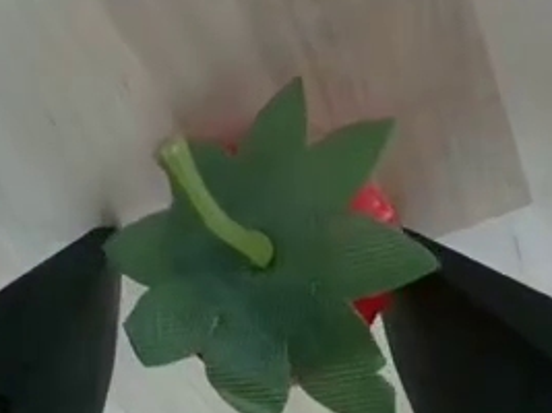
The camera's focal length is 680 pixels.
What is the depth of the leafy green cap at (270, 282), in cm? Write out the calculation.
Physical size ~ 3.8 cm
Opposite edges: (221, 400), (337, 128)
Size in pixels = sqrt((337 - 221)**2 + (400 - 128)**2) = 296 px
Depth = focal length * physical size / size in pixels = 680 * 3.8 / 296 = 8.7 cm
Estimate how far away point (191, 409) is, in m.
0.13
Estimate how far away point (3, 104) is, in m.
0.10
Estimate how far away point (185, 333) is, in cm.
8.7
